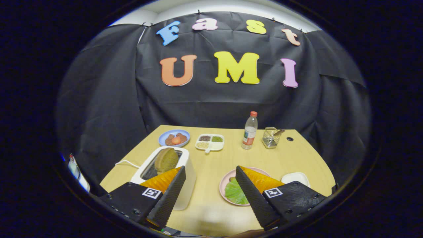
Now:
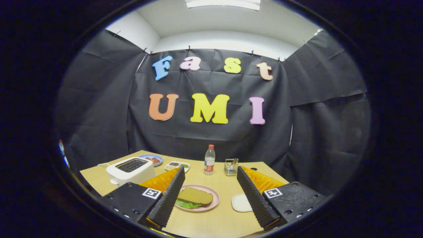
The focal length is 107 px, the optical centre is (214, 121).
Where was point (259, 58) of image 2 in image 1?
[281, 24]
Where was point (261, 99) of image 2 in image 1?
[293, 62]
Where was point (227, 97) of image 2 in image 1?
[256, 55]
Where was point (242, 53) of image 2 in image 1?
[263, 18]
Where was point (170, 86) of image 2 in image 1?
[183, 48]
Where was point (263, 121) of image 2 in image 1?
[296, 85]
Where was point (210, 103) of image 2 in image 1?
[237, 61]
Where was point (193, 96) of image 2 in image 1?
[216, 54]
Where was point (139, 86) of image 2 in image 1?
[145, 55]
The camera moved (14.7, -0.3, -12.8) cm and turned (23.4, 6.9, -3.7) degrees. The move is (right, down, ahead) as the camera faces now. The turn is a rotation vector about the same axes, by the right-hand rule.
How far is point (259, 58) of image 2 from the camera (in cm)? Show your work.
Same point in image 1: (281, 24)
Lens distortion: too large to triangulate
Depth: about 97.2 cm
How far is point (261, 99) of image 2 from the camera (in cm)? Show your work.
Same point in image 1: (293, 62)
Lens distortion: too large to triangulate
Depth: about 96.1 cm
